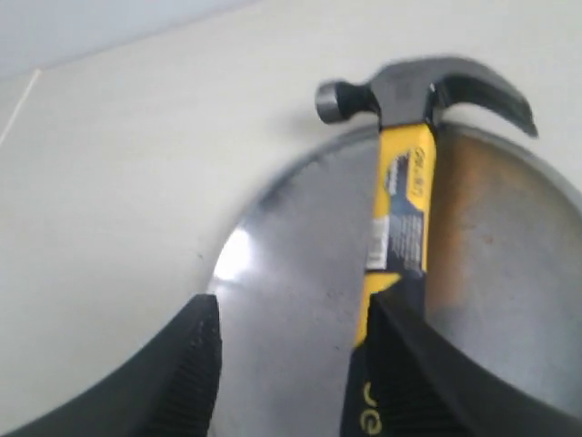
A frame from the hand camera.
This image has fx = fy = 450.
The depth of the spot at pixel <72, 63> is 59.7 cm.
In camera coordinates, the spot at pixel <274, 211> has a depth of 27.3 cm.
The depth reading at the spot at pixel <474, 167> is 21.4 cm.
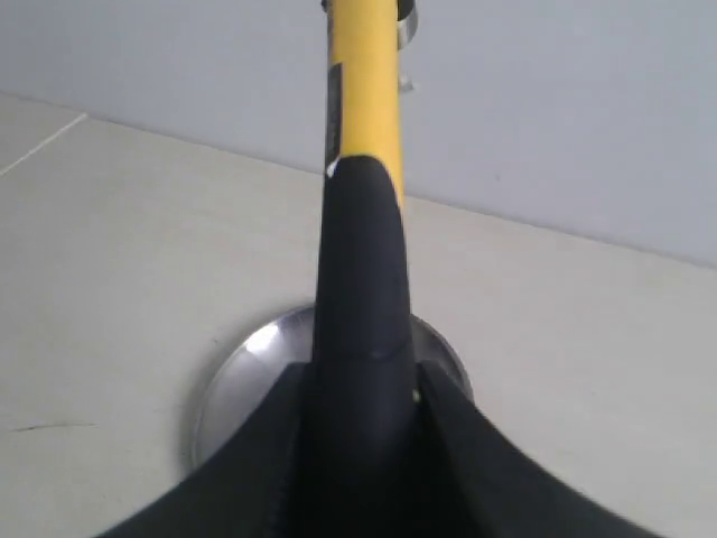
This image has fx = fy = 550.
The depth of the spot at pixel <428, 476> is 9.2 cm.
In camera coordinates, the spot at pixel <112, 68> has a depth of 70.4 cm.
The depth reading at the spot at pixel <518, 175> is 49.9 cm.
